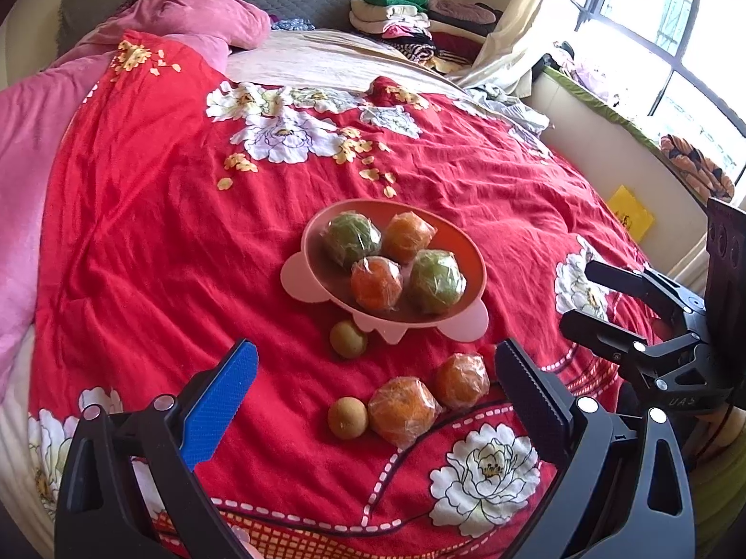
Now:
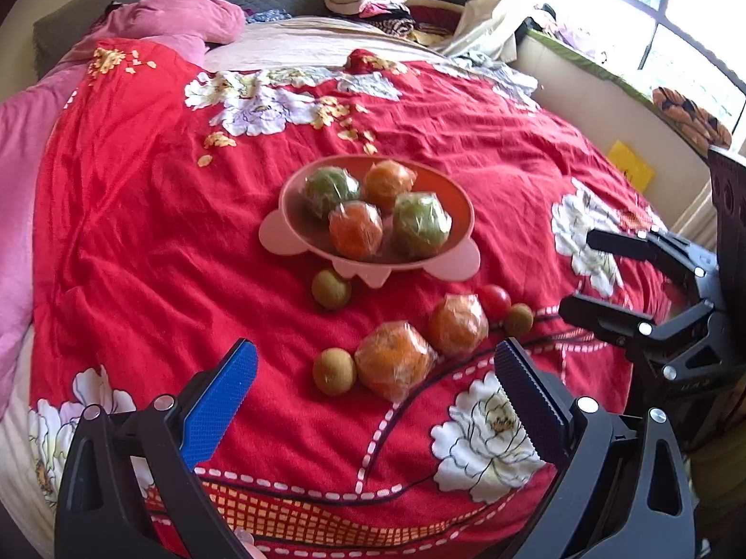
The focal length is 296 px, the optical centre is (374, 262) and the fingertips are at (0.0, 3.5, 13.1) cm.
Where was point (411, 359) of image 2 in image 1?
[420, 413]
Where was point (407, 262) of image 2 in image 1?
[422, 321]
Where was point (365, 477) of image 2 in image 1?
[370, 512]
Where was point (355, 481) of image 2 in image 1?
[362, 515]
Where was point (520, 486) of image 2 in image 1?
[502, 523]
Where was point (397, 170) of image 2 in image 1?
[418, 224]
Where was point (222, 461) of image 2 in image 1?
[239, 494]
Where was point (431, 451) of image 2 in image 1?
[429, 492]
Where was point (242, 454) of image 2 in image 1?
[259, 490]
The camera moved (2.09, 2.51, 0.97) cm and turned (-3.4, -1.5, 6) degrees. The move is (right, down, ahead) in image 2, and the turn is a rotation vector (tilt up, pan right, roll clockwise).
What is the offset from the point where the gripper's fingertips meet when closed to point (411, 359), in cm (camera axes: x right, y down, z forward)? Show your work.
In image 1: (420, 413)
Lens distortion: too large to triangulate
Depth: about 15.4 cm
Right of the camera: about 2.0 cm
Down from the camera: about 5.3 cm
Offset = (right, down, depth) - fingertips = (2.0, 5.3, 15.4) - (0.0, 3.5, 13.1) = (2.0, 1.8, 2.3) cm
Between the fingers? no
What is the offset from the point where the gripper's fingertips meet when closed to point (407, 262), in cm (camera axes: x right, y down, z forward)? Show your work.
In image 1: (422, 321)
Lens distortion: small
Without the rotation = (422, 321) rotated by (3.4, 1.5, -6) degrees = (434, 298)
Disparity in y = 298 - 262 = 36 px
Pixels from centre = 298 - 262 = 36 px
Depth = (focal length * move down - pixels from centre * move ahead) / disparity = (296 * 2.51 - 36 * 0.97) / 36 = (742.96 - 34.92) / 36 = 708.04 / 36 = 19.7 cm
Right of the camera = (x - centre x) * depth / focal length = (407 - 374) * 19.7 / 296 = 2.2 cm
Down from the camera = (y - centre y) * depth / focal length = (262 - 262) * 19.7 / 296 = 0.0 cm
Offset = (right, down, depth) - fingertips = (2.2, 0.0, 19.7) - (0.0, 3.5, 13.1) = (2.2, -3.5, 6.6) cm
Between the fingers? no
